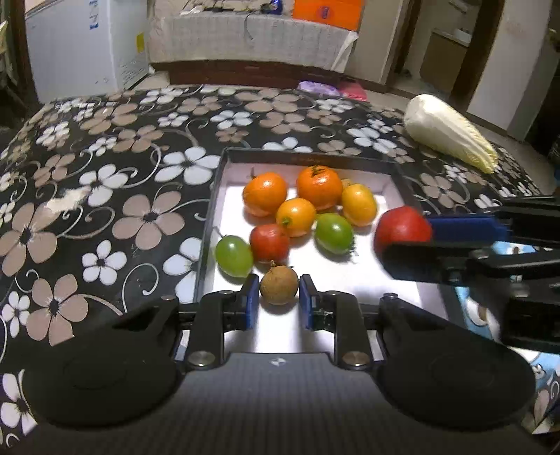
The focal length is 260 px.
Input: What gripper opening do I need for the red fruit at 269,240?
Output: 2.8 cm or so.
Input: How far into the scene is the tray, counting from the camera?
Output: 20.4 cm from the camera.
